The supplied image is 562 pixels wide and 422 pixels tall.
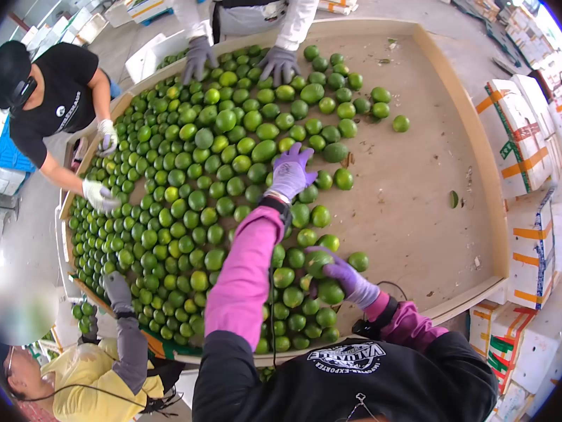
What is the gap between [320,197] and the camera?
1.866 feet

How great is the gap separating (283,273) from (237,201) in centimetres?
23.2

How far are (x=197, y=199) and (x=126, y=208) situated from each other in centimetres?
31.9

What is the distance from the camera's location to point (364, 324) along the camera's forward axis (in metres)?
0.387

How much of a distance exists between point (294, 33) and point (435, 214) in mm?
695

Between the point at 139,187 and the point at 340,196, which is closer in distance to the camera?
the point at 340,196

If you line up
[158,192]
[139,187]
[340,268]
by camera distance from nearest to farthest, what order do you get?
1. [340,268]
2. [158,192]
3. [139,187]

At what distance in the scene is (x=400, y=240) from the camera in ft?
1.748

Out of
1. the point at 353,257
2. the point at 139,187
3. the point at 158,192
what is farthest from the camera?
the point at 139,187

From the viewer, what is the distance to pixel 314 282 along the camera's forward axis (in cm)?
40.8

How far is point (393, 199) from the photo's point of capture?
1.782 ft

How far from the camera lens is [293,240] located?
1.788ft

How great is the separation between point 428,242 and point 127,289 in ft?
3.048

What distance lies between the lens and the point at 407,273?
1.722ft

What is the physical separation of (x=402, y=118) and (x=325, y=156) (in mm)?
268

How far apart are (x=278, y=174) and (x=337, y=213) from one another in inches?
7.85

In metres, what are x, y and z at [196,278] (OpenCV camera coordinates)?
(-0.234, 0.189, 0.550)

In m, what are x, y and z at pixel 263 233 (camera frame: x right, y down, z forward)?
(-0.032, 0.040, 0.386)

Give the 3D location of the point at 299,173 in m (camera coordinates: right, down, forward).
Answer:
(0.040, -0.080, 0.460)

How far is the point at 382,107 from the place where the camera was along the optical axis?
52.7 centimetres

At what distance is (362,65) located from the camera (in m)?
0.585

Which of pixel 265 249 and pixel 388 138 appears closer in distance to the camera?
pixel 265 249

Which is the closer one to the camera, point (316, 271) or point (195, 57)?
point (316, 271)
